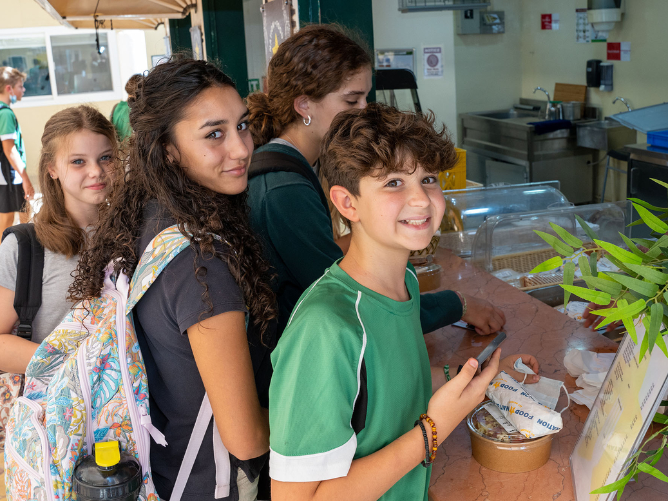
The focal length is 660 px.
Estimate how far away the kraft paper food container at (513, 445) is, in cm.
132.2
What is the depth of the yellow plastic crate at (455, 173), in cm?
386.3
